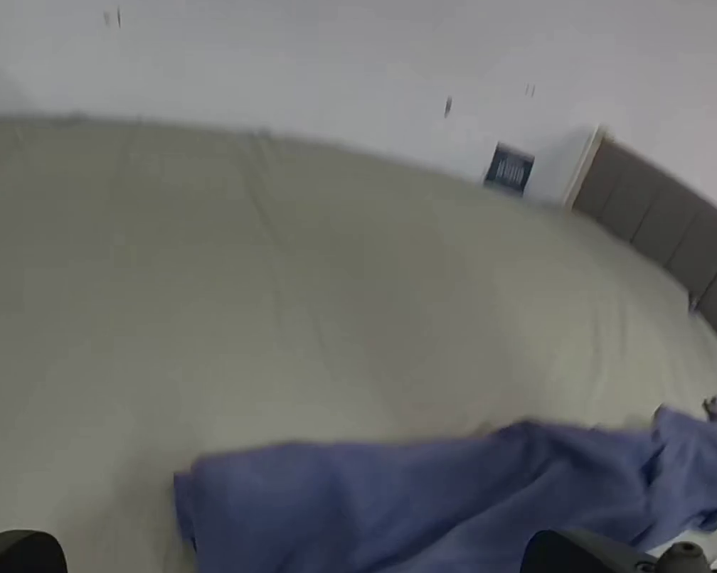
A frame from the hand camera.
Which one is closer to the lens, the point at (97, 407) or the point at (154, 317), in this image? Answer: point at (97, 407)
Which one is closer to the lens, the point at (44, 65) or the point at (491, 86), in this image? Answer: point at (44, 65)
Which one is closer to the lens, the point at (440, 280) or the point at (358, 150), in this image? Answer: point at (440, 280)
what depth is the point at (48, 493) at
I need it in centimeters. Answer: 17.6
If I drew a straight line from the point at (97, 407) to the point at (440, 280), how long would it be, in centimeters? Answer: 44.2
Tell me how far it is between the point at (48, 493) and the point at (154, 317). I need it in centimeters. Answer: 18.4
